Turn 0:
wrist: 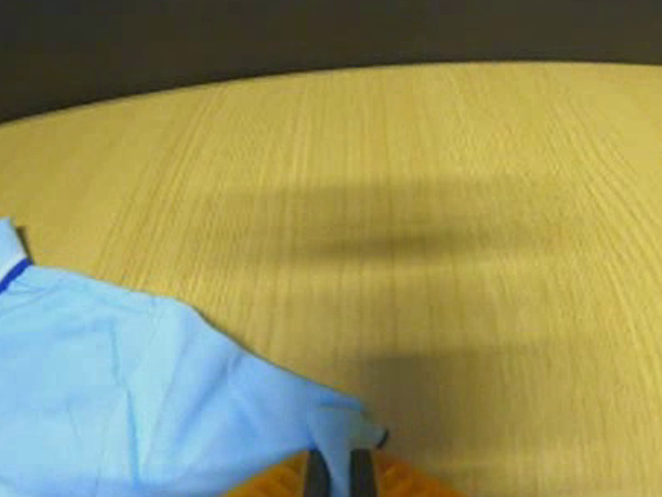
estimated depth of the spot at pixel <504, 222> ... 20.5 cm
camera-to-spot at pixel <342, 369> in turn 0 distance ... 16.4 cm
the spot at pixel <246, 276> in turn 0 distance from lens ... 19.8 cm
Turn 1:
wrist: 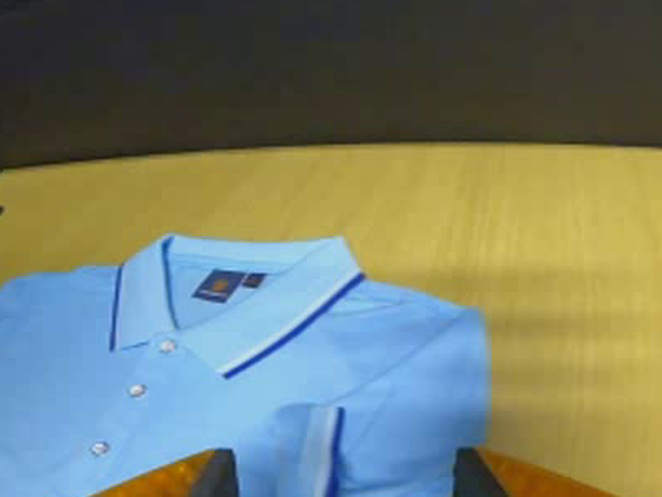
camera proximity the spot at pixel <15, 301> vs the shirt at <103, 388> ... The shirt at <103, 388>
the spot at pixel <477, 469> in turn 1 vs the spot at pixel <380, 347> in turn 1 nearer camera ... The spot at pixel <477, 469> in turn 1
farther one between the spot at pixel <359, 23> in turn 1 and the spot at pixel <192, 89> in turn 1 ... The spot at pixel <192, 89> in turn 1
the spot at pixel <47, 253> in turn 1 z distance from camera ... 40.7 cm
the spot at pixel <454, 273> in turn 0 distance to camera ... 18.8 cm
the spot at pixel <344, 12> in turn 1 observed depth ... 31.7 cm
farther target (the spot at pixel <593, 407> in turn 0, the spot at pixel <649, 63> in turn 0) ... The spot at pixel <649, 63> in turn 0
